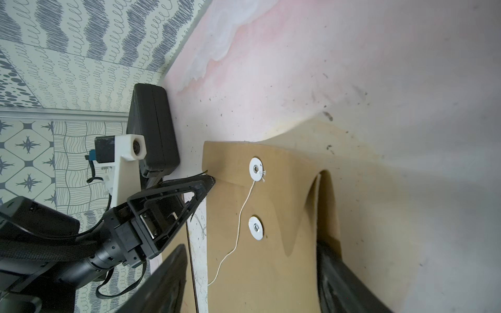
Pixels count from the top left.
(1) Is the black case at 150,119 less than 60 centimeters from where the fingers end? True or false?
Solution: True
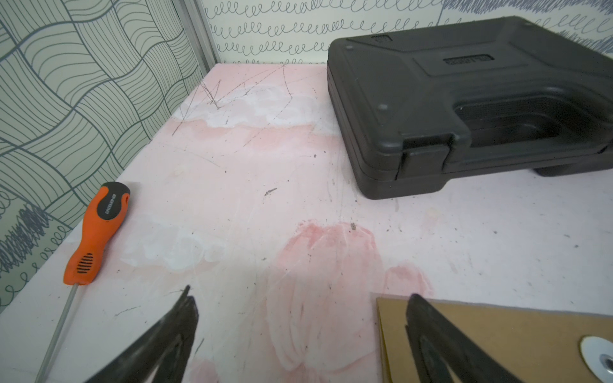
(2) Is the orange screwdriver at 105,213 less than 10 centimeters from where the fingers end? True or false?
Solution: False
